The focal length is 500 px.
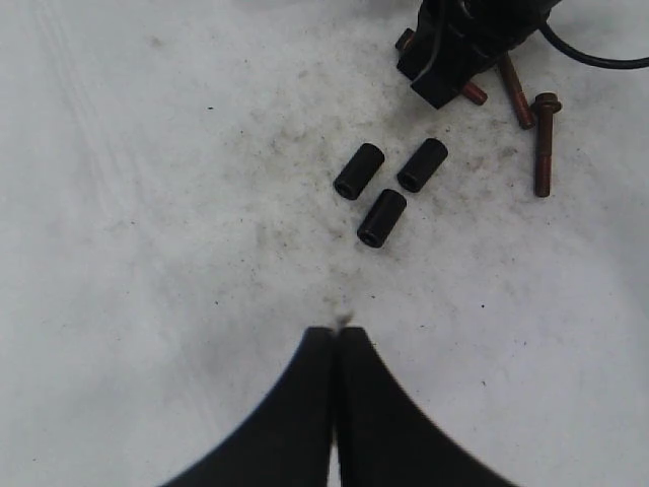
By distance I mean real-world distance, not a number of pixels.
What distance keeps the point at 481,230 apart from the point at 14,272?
0.886 ft

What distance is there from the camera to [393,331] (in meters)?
0.296

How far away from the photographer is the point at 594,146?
367 millimetres

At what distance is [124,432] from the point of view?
251 millimetres

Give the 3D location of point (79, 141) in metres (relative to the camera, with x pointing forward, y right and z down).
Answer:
(0.284, -0.138, -0.045)

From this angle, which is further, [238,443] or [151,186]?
[151,186]

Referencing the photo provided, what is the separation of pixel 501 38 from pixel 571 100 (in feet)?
0.429

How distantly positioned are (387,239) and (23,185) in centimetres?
20.7

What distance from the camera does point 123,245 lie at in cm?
27.5

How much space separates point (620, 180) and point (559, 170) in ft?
0.161

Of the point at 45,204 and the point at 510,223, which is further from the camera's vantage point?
the point at 510,223

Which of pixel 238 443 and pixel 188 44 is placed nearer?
pixel 238 443

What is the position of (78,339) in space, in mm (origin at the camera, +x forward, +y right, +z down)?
(258, -126, 60)

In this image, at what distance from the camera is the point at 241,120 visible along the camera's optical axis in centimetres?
31.0

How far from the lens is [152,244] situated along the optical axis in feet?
0.913

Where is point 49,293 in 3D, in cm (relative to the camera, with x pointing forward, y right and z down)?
(26.0, -14.2, 3.7)

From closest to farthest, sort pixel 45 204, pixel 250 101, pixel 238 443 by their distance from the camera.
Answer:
pixel 238 443 < pixel 45 204 < pixel 250 101

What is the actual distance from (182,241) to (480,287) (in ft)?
0.602

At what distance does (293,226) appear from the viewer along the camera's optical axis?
0.982 ft

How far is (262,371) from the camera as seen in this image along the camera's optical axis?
27.3 cm

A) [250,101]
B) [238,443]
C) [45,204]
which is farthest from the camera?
[250,101]

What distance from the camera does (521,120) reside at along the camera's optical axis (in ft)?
1.152

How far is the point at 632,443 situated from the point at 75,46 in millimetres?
414
